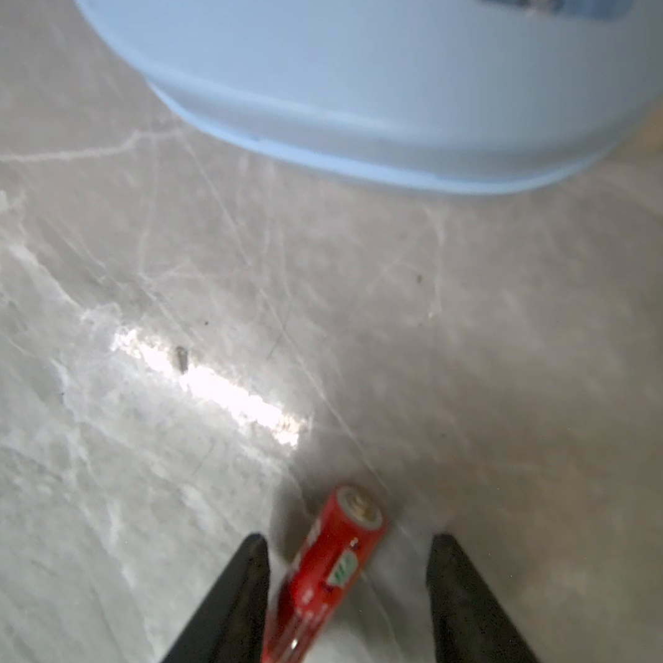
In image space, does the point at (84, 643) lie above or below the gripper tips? Below
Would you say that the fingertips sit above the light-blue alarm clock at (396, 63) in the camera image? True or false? False
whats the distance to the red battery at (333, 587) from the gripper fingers Around 6 millimetres
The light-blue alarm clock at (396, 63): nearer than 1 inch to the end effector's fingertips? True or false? False
